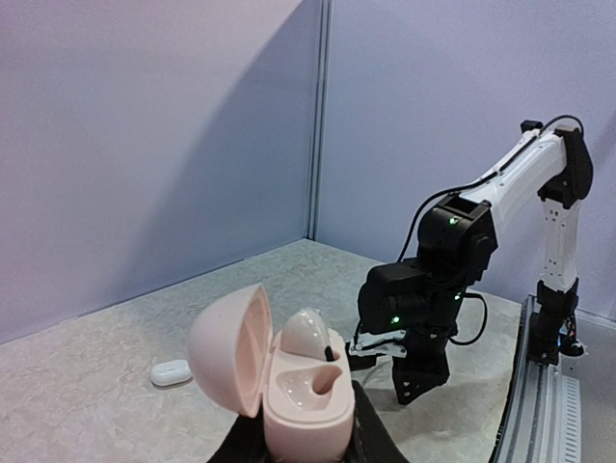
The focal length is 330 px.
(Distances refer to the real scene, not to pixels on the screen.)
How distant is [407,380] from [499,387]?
22.6cm

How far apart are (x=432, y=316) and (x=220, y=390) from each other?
32.4 cm

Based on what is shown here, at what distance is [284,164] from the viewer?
97.2 cm

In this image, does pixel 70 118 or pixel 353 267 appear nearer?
pixel 70 118

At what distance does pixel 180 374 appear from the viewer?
0.422m

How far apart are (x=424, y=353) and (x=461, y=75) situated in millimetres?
727

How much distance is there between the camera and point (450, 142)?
31.64 inches

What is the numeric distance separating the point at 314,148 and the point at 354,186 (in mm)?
187

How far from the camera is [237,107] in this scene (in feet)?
2.549

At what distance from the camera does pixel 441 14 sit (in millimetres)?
719

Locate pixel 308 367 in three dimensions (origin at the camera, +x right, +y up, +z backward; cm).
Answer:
(0.0, -3.4, -7.7)

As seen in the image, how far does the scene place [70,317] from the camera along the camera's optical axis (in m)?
0.531

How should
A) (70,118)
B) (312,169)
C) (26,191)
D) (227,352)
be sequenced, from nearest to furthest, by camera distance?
(227,352)
(26,191)
(70,118)
(312,169)

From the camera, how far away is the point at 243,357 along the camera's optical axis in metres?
0.070

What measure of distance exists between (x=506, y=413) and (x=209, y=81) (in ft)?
2.875

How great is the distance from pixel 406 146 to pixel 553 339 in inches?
24.90

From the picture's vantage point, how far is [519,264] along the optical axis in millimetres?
746

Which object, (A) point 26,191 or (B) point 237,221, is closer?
(A) point 26,191

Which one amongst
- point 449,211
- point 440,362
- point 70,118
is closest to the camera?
point 449,211

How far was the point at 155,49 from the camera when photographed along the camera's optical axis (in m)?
0.557

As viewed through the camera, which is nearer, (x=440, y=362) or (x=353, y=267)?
(x=440, y=362)

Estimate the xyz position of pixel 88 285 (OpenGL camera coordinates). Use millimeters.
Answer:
(-448, -111, -561)

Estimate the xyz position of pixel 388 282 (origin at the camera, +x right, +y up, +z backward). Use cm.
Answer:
(7.8, -4.9, -30.8)
